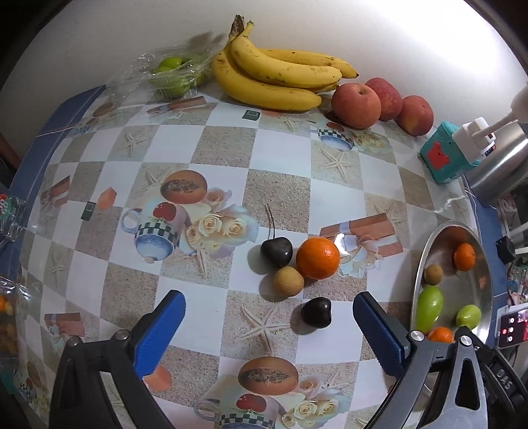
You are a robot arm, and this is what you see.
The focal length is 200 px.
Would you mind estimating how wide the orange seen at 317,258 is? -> 36 mm.
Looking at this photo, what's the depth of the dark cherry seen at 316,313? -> 153 mm.
